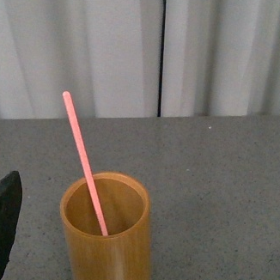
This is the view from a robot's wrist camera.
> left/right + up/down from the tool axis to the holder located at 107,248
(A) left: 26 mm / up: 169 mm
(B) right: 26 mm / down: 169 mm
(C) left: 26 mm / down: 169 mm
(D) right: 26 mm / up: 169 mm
C
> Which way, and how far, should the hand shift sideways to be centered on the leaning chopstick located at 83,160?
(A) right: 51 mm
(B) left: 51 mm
B
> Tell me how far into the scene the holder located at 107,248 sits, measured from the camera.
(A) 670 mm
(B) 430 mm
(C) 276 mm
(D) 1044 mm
C
